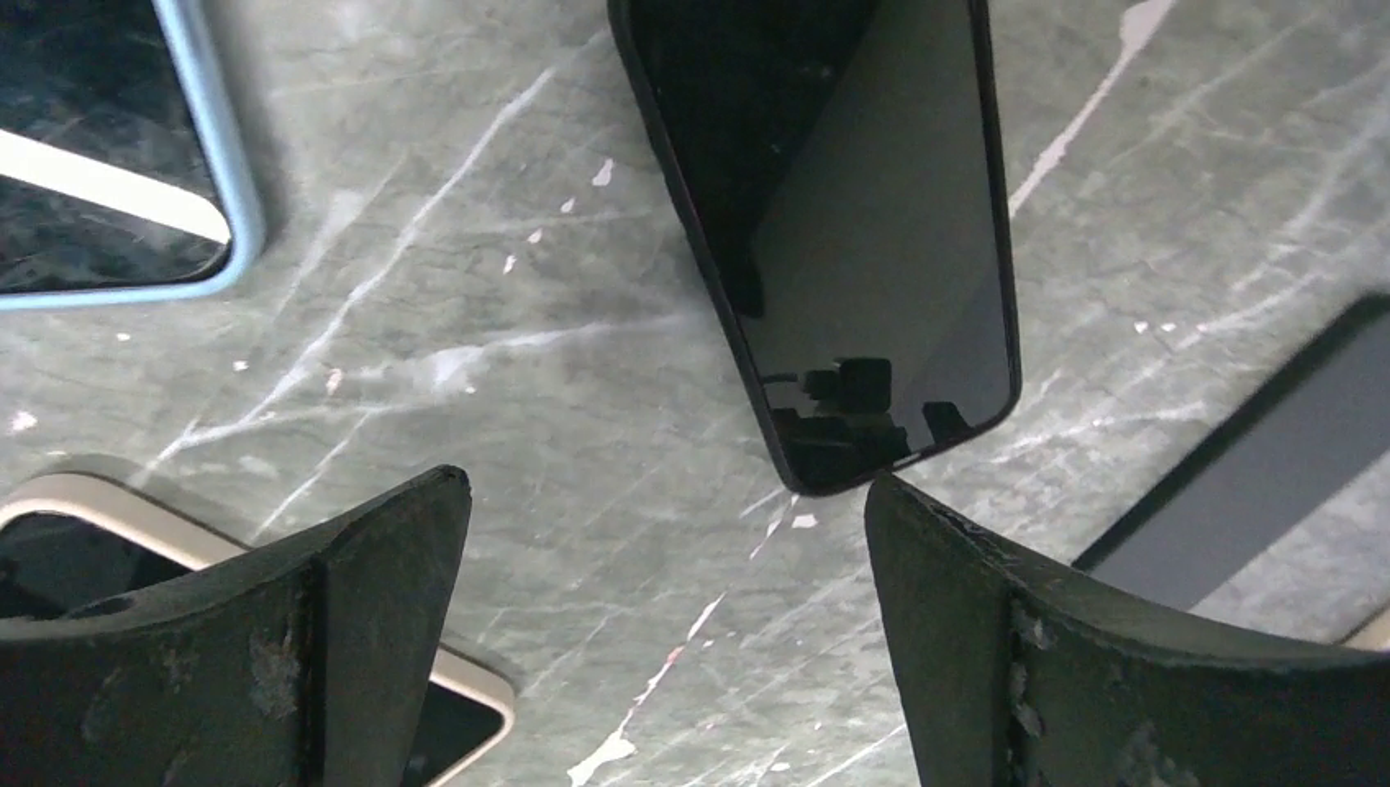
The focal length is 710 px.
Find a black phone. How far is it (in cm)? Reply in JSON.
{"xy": [818, 99], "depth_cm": 15.0}
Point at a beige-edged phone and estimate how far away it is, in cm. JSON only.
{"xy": [466, 717], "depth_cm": 22.7}
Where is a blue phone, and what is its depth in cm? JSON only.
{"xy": [131, 220], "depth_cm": 13.3}
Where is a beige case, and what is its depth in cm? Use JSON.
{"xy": [89, 499], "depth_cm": 16.4}
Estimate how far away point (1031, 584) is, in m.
0.085
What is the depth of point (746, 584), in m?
0.241
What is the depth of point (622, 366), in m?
0.187
